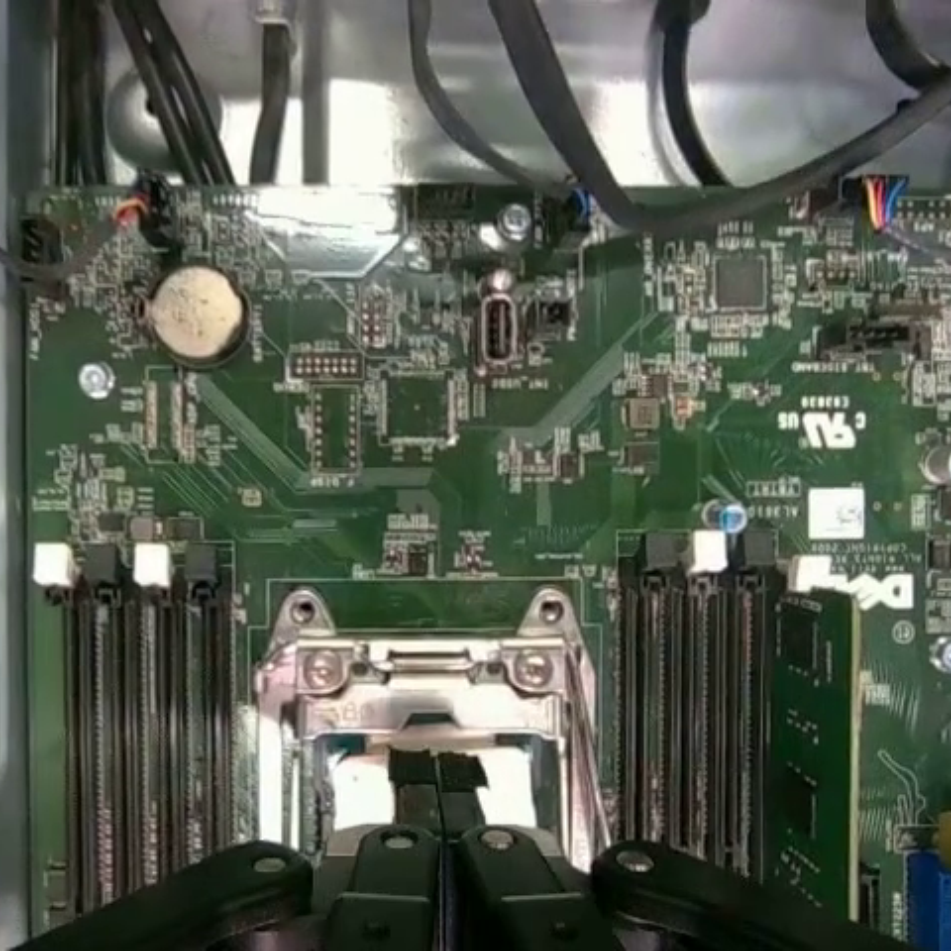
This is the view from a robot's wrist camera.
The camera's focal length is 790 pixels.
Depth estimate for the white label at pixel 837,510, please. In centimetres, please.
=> 18.3
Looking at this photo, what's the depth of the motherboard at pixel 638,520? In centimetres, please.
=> 18.2
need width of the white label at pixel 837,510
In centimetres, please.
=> 1.3
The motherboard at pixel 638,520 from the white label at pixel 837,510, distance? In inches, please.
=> 1.9
